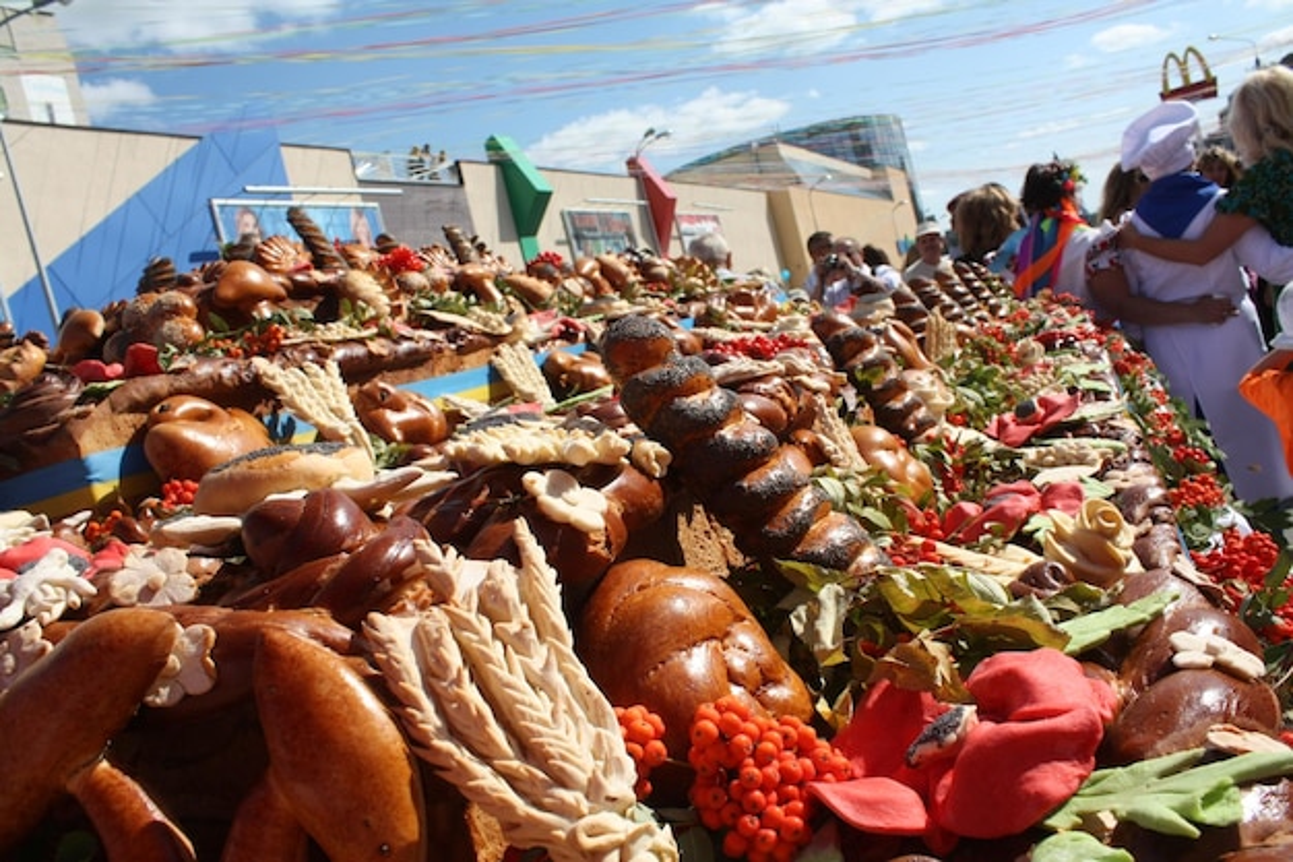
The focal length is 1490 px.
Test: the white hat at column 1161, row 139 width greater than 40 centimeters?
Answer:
no
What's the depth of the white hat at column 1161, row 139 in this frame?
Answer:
432 centimeters
